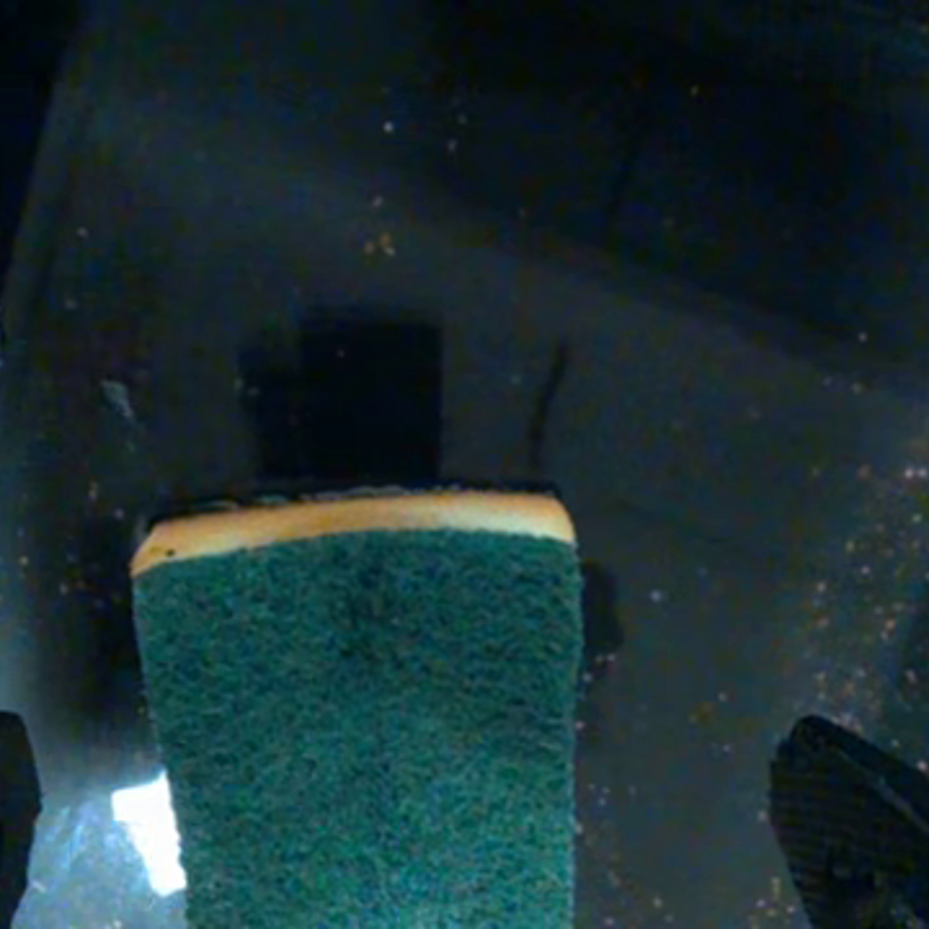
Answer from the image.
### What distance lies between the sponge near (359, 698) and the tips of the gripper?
approx. 0.3 in

